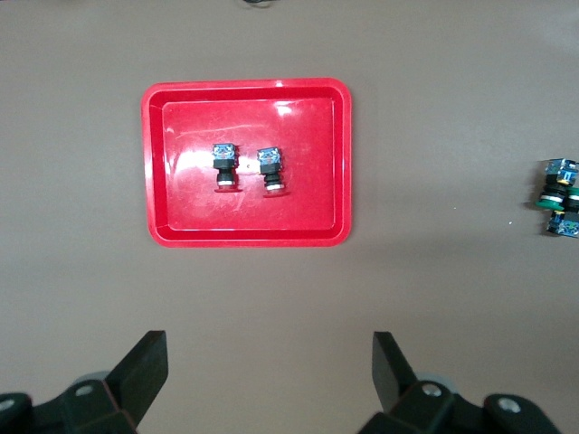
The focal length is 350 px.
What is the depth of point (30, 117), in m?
0.594
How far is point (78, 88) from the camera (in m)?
0.585
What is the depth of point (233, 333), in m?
0.624
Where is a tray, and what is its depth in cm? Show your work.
Position in the image: (181, 209)
Endpoints: (144, 163), (351, 162)
Span in pixels = sqrt((351 - 144)**2 + (163 - 162)**2) = 207 px
Physical span ~ 33.4 cm
Depth = focal length * physical span / span in pixels = 350 * 33.4 / 207 = 56.5 cm
